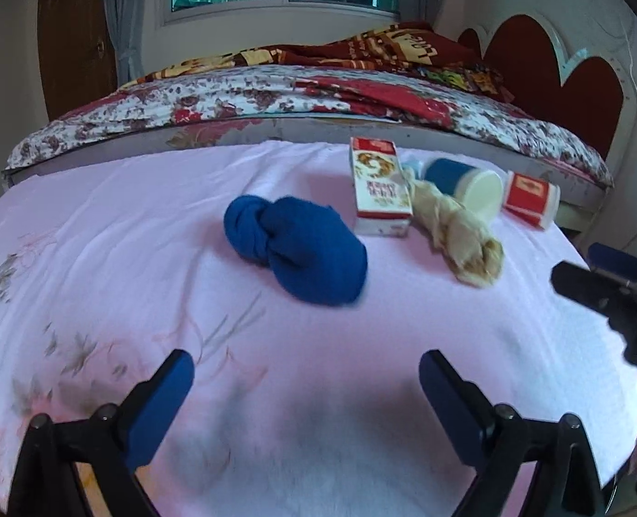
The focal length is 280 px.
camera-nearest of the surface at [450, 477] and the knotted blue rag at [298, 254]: the surface at [450, 477]
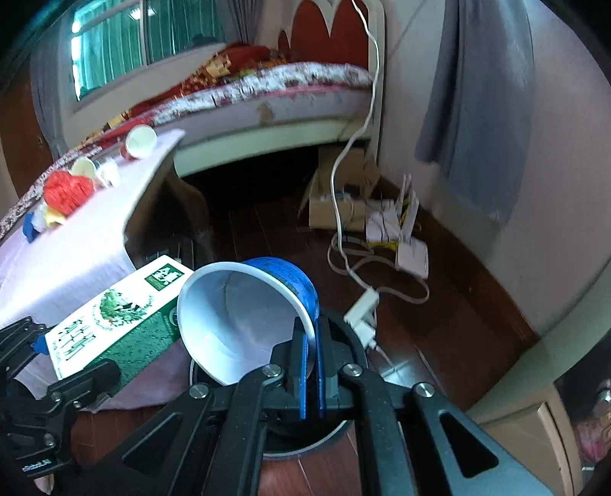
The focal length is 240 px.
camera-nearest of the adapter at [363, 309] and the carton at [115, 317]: the carton
